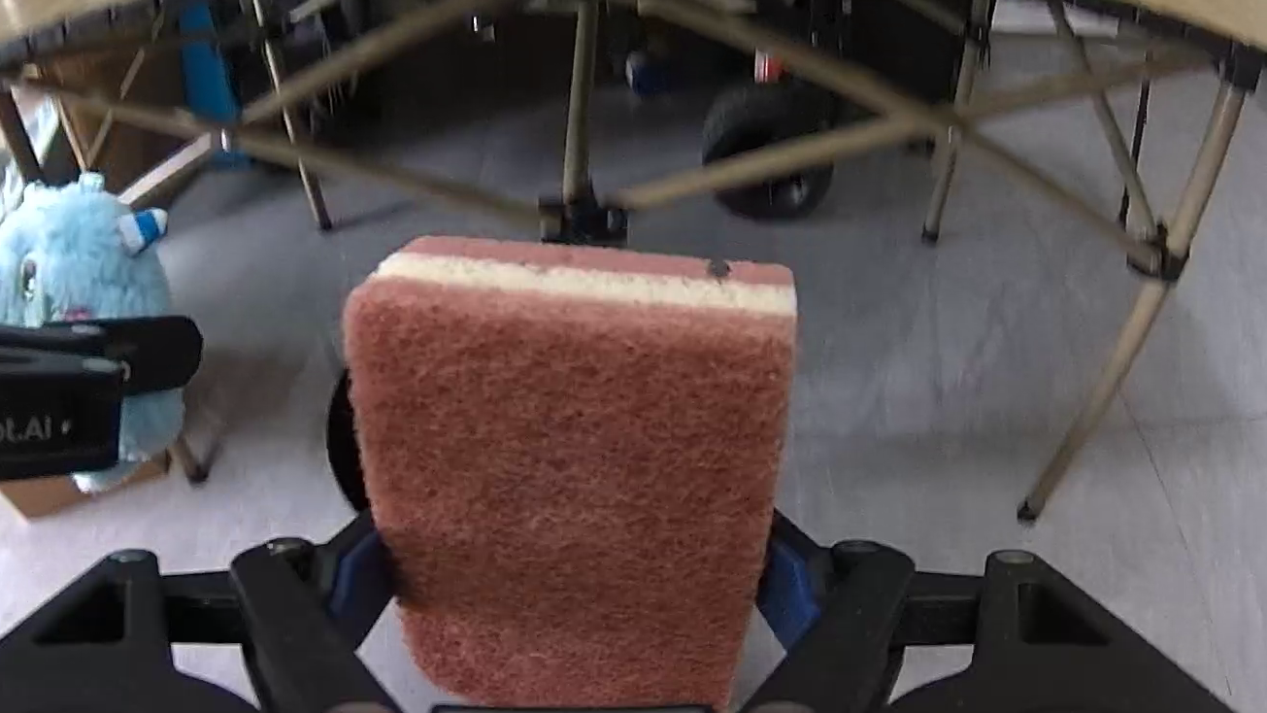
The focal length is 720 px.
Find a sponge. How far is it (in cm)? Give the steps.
Position in the image: (569, 421)
Endpoints: (363, 463), (773, 494)
Apparent span = √((773 − 363)² + (494 − 463)²) = 411 px
True span ≈ 6.1 cm
Depth = focal length × true span ÷ apparent span = 720 × 6.1 ÷ 411 = 10.7 cm
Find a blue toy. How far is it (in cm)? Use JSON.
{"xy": [73, 254], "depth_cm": 15.0}
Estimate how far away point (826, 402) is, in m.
0.699
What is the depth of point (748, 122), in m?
0.819
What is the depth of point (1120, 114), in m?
1.166
